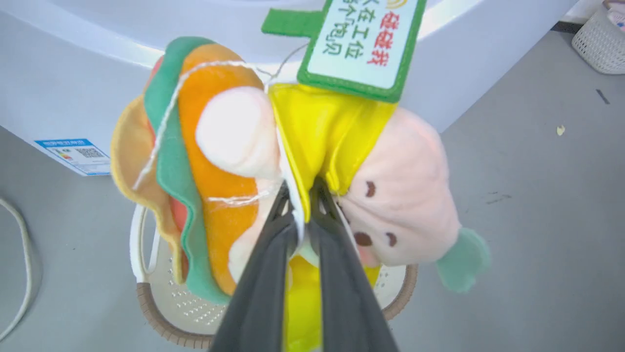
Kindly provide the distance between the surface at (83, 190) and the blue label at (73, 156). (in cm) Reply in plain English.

Roughly 11.0cm in a straight line.

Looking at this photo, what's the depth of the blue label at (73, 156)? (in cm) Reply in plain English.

Somewhere near 35.4cm.

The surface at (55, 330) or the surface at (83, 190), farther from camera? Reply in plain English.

The surface at (83, 190) is farther.

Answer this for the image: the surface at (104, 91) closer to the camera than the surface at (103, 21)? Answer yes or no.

No

